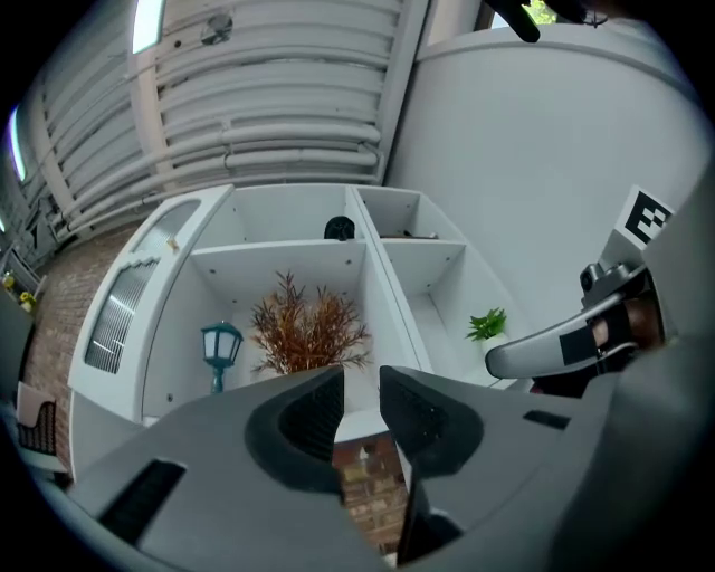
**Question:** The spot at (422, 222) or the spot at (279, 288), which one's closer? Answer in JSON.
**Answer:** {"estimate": "spot at (279, 288)"}

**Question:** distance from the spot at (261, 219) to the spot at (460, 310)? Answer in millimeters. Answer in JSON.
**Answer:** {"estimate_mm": 727}

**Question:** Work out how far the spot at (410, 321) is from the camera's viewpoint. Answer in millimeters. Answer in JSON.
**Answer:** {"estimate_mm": 251}

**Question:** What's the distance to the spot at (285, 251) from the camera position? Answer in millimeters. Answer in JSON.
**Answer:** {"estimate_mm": 322}

